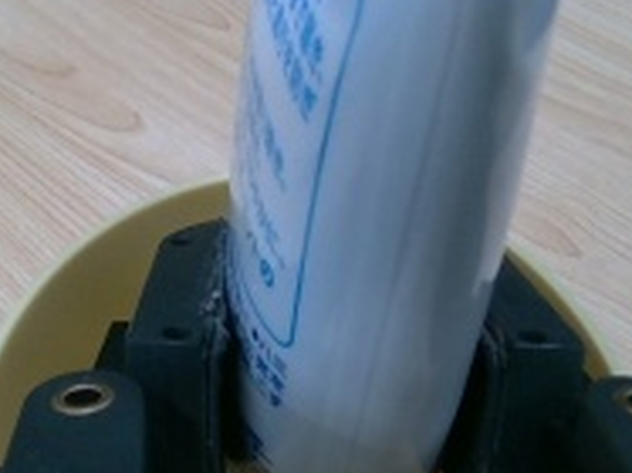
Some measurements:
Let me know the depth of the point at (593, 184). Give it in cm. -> 25.7 cm.
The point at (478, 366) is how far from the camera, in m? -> 0.081 m.
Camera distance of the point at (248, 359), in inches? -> 3.0 in.
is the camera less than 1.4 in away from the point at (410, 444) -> No.
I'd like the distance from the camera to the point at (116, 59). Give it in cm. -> 28.8 cm.
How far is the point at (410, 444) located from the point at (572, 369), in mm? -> 19 mm.
